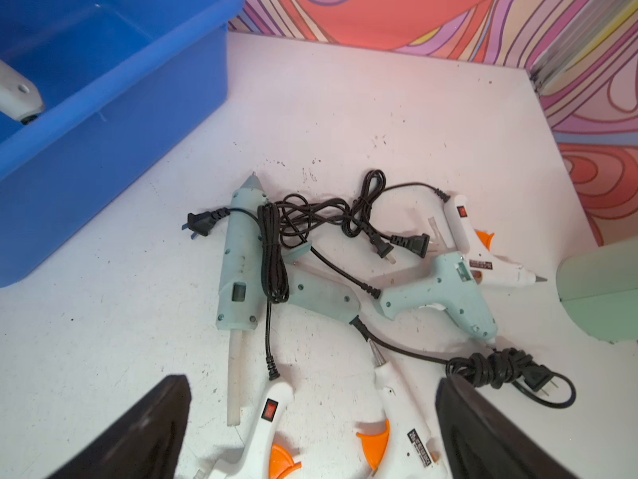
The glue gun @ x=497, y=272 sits 32.0 cm from the gripper's fingertips.
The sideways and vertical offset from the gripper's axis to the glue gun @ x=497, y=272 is 21.7 cm to the right and 9.2 cm down.
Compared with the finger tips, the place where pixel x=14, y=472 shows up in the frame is lower.
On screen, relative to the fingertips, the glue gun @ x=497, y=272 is higher.
